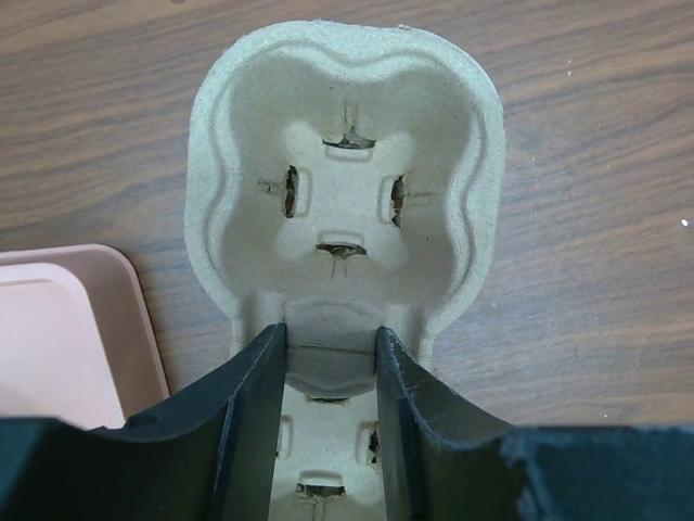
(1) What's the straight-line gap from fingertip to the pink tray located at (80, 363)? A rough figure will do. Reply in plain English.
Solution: It's 15 cm.
